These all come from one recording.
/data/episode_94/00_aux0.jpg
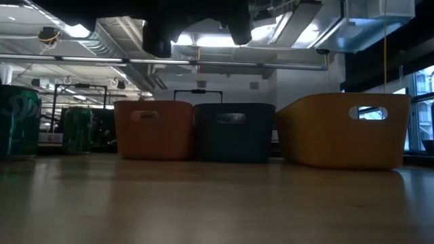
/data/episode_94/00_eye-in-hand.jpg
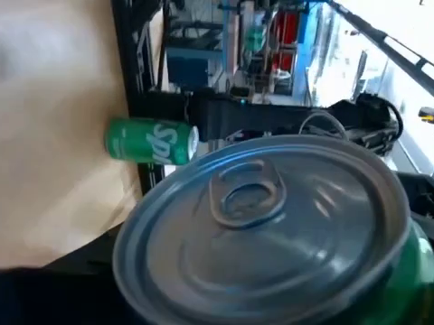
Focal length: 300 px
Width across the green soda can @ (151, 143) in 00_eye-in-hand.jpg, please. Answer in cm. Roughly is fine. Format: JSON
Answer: {"estimate_cm": 6}
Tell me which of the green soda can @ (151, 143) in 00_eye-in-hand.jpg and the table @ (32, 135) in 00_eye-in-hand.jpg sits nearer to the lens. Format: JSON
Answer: {"estimate": "table"}
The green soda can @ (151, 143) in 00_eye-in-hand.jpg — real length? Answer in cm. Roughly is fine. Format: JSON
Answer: {"estimate_cm": 13}
